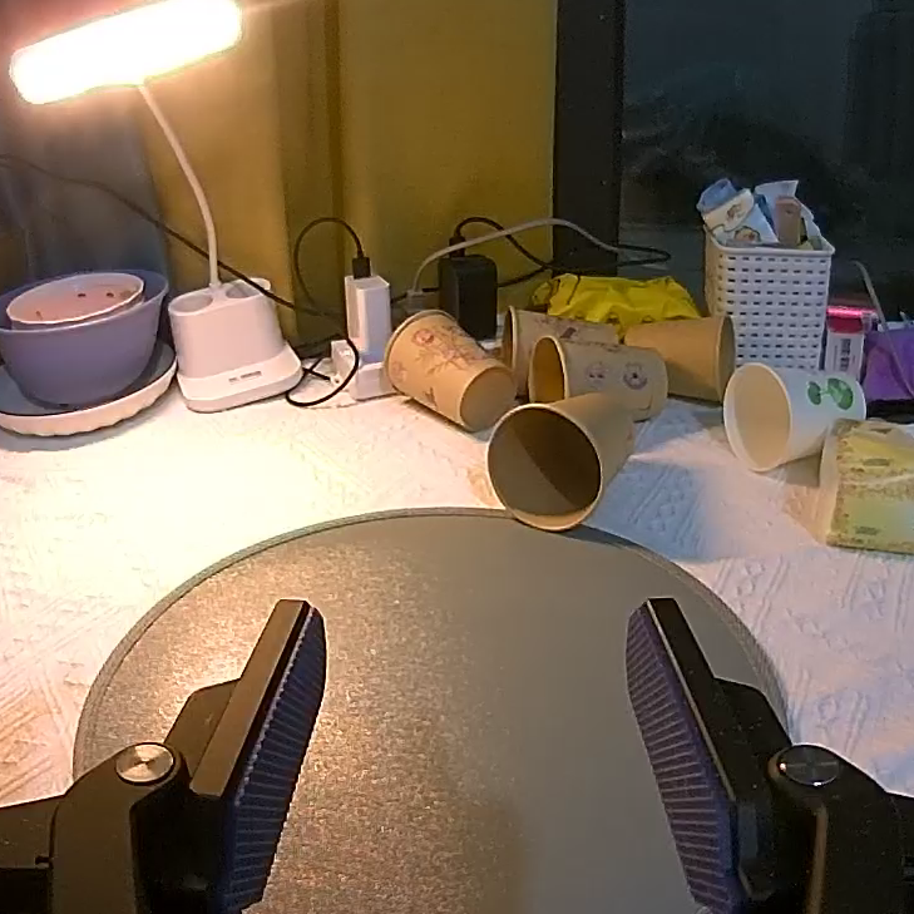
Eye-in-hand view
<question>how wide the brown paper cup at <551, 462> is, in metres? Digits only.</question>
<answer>0.083</answer>
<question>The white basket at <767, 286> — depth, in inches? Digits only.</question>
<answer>22.7</answer>
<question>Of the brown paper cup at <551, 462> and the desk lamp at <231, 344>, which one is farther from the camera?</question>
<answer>desk lamp</answer>
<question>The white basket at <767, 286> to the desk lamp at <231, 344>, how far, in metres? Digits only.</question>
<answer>0.439</answer>
